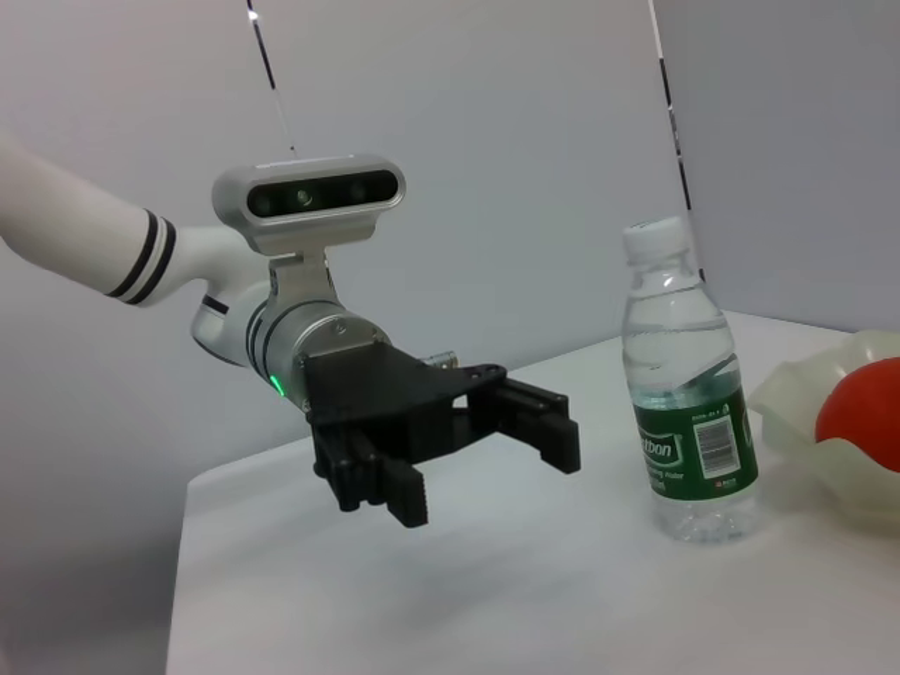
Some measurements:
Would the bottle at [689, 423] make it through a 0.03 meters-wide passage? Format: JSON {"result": false}
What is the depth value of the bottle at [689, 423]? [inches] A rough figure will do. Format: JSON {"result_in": 18}
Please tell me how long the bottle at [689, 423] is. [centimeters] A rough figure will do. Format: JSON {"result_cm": 18}
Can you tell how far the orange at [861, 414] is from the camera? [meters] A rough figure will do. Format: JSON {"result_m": 0.47}
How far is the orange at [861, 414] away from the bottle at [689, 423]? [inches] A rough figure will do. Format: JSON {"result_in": 4}
